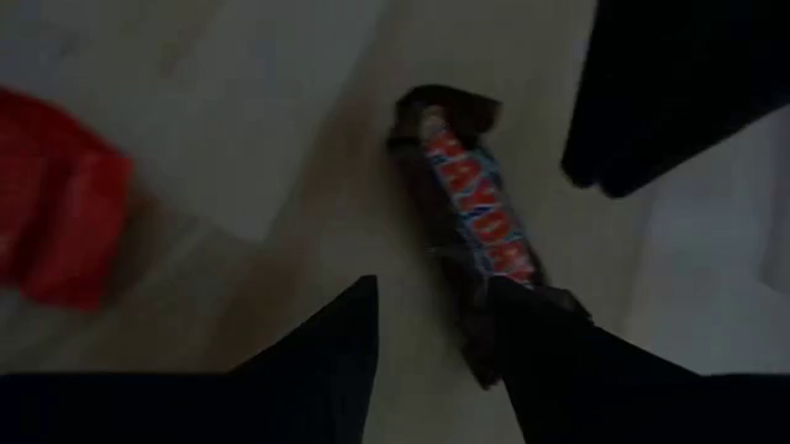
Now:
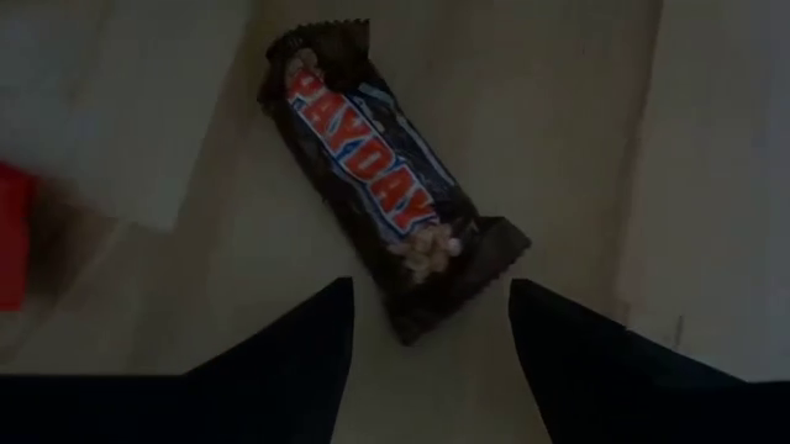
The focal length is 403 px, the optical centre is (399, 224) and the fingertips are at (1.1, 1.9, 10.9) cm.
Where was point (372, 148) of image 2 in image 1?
[497, 217]
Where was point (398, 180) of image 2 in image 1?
[515, 248]
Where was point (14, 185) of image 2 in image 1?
[105, 159]
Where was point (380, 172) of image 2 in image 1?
[499, 239]
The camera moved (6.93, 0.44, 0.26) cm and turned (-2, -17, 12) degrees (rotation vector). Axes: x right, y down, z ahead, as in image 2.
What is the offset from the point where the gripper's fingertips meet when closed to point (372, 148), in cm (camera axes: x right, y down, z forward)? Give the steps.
Same point in image 1: (497, 217)
Lens distortion: small
Corrected for the turn = (497, 217) rotated by (2, 17, -12) degrees = (632, 165)
Parallax in x = 632 - 372 = 260 px
Pixels from centre = 632 - 399 = 233 px
Depth = (focal length × move right - pixels from centre × move ahead) / parallax = (403 × 6.93 - 233 × 0.26) / 260 = (2792.79 - 60.58) / 260 = 2732.21 / 260 = 10.5 cm
Right of the camera = (x - centre x) × depth / focal length = (372 - 399) × 10.5 / 403 = -0.7 cm
Down from the camera = (y - centre y) × depth / focal length = (148 - 224) × 10.5 / 403 = -2.0 cm
From the fingertips = (right, down, depth) - fingertips = (-0.7, -2.0, 10.5) - (1.1, 1.9, 10.9) = (-1.8, -3.9, -0.4) cm
Between the fingers? no
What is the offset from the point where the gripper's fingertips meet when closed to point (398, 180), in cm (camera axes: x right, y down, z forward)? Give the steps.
Same point in image 1: (515, 248)
Lens distortion: small
Corrected for the turn = (515, 248) rotated by (2, 17, -12) degrees = (662, 194)
Parallax in x = 662 - 398 = 264 px
Pixels from centre = 662 - 399 = 263 px
Depth = (focal length × move right - pixels from centre × move ahead) / parallax = (403 × 6.93 - 263 × 0.26) / 264 = (2792.79 - 68.38) / 264 = 2724.41 / 264 = 10.3 cm
Right of the camera = (x - centre x) × depth / focal length = (398 - 399) × 10.3 / 403 = 0.0 cm
Down from the camera = (y - centre y) × depth / focal length = (180 - 224) × 10.3 / 403 = -1.1 cm
From the fingertips = (right, down, depth) - fingertips = (0.0, -1.1, 10.3) - (1.1, 1.9, 10.9) = (-1.1, -3.0, -0.6) cm
Between the fingers? no
